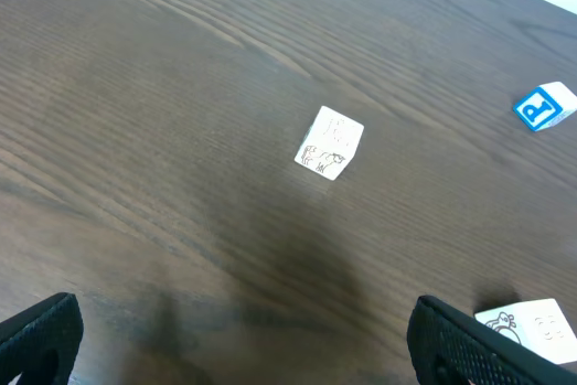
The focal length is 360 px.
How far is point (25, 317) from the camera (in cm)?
7.7
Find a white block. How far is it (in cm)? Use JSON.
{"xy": [329, 147], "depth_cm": 21.7}
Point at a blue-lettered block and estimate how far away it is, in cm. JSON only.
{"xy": [549, 104], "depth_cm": 30.0}
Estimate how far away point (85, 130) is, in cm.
21.8
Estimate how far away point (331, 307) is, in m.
0.20
